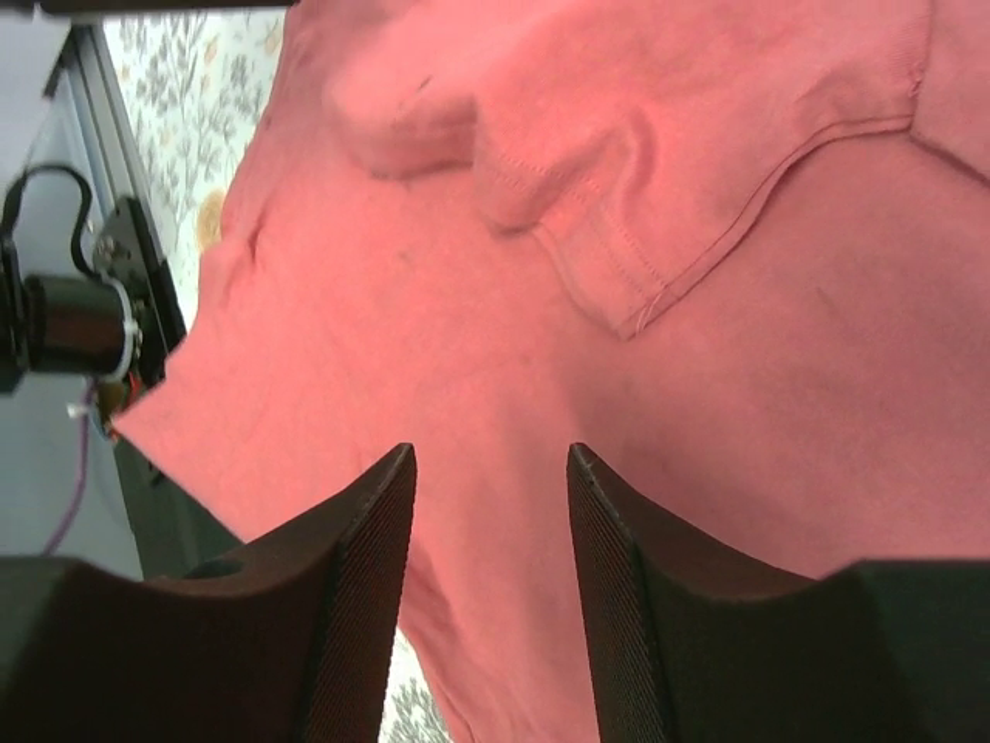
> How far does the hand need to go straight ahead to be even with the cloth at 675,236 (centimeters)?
6.2 cm
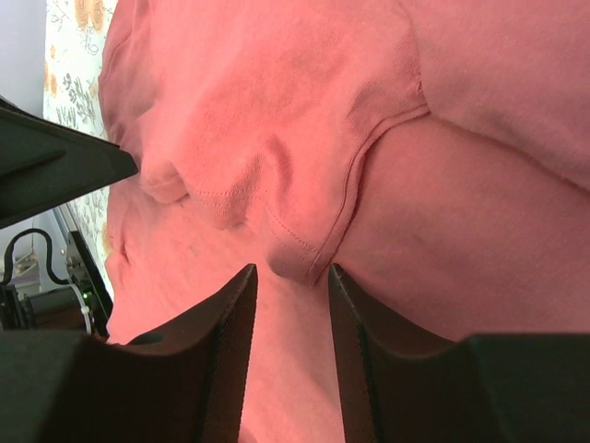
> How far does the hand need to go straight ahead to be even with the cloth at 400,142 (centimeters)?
2.0 cm
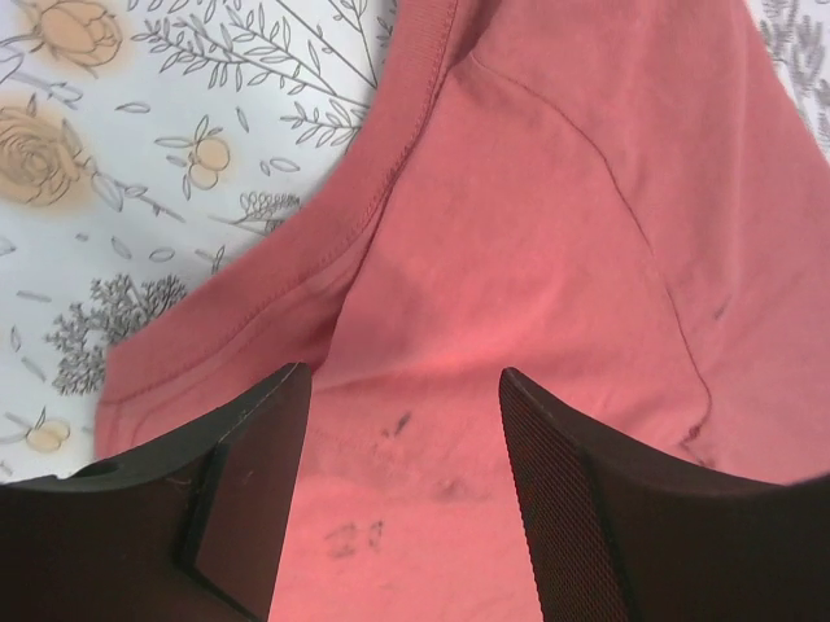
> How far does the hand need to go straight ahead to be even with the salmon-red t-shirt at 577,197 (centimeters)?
7.5 cm
